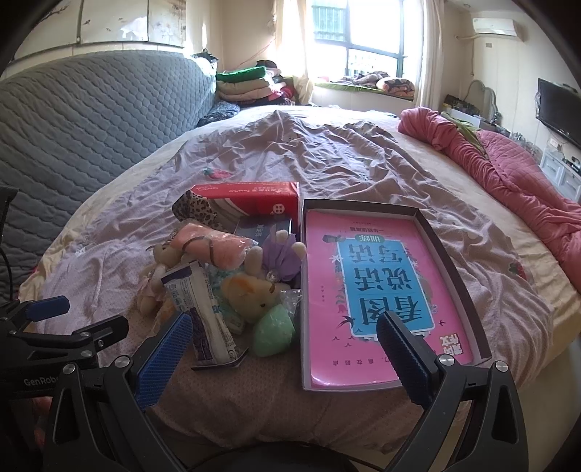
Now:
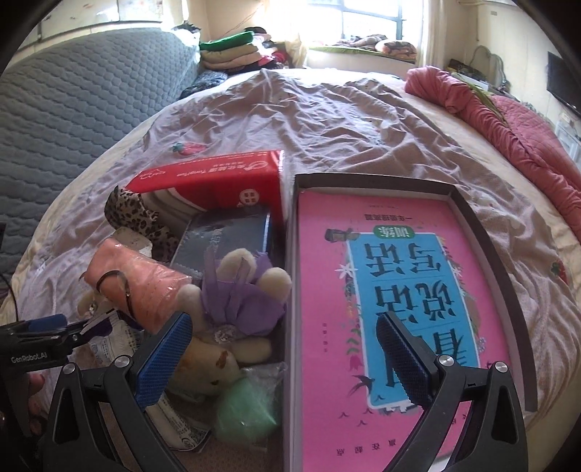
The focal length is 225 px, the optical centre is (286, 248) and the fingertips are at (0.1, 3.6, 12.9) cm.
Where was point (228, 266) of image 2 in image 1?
[280, 236]
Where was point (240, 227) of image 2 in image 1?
[274, 224]
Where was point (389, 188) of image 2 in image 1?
[369, 211]
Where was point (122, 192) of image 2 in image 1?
[194, 195]
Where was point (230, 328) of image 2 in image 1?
[275, 271]
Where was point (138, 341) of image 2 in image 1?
[211, 280]
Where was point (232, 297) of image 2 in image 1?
[281, 252]
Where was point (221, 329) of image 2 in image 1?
[270, 272]
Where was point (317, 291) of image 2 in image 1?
[317, 269]
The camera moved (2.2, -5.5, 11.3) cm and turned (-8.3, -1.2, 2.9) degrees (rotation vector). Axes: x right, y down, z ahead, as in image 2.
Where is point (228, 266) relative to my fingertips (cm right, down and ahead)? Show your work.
Match in image 1: (280, 236)
Lens distortion: small
Corrected for the turn = (280, 236) rotated by (8.3, 1.2, -2.9) degrees = (283, 203)
Parallax in y = 203 - 266 = -63 px
Pixels from centre = 203 - 248 = -45 px
Depth = (focal length * move down - pixels from centre * move ahead) / parallax = (225 * (-5.5) - (-45) * 11.3) / (-63) = (-1237.5 - (-508.5)) / (-63) = -729 / (-63) = 11.6 cm
Right of the camera = (x - centre x) * depth / focal length = (228 - 286) * 11.6 / 225 = -3.0 cm
Down from the camera = (y - centre y) * depth / focal length = (266 - 248) * 11.6 / 225 = 0.9 cm
From the fingertips = (right, down, depth) - fingertips = (-3.0, 0.9, 11.6) - (0.1, 3.6, 12.9) = (-3.1, -2.7, -1.3) cm
Is that point where the fingertips would close? no
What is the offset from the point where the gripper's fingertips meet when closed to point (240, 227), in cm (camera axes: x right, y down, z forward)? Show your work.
Match in image 1: (274, 224)
Lens distortion: small
Corrected for the turn = (274, 224) rotated by (8.3, 1.2, -2.9) degrees = (276, 191)
Parallax in x = 276 - 240 = 36 px
Pixels from centre = 276 - 286 = -10 px
Depth = (focal length * move right - pixels from centre * move ahead) / parallax = (225 * 2.2 - (-10) * 11.3) / 36 = (495 - (-113)) / 36 = 608 / 36 = 16.9 cm
Right of the camera = (x - centre x) * depth / focal length = (240 - 286) * 16.9 / 225 = -3.5 cm
Down from the camera = (y - centre y) * depth / focal length = (227 - 248) * 16.9 / 225 = -1.6 cm
From the fingertips = (right, down, depth) - fingertips = (-3.5, -1.6, 16.9) - (0.1, 3.6, 12.9) = (-3.6, -5.2, 4.0) cm
Is that point where the fingertips would close? no
